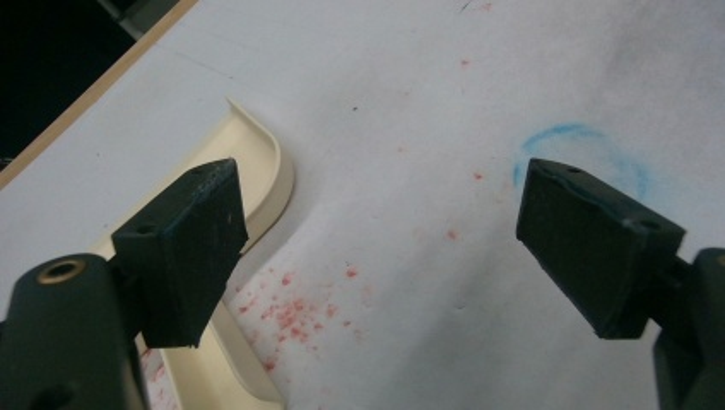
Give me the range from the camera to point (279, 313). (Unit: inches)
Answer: The estimated depth of point (279, 313) from the camera is 6in.
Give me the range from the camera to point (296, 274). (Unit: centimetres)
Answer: Relative to the camera, point (296, 274) sits at a depth of 17cm.
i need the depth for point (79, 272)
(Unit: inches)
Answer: Point (79, 272) has a depth from the camera of 3in.
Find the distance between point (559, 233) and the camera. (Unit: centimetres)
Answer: Relative to the camera, point (559, 233) sits at a depth of 9cm.
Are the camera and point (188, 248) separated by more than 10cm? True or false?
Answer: false
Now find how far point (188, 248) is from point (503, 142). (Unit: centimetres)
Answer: The real-world distance between point (503, 142) and point (188, 248) is approximately 14cm.
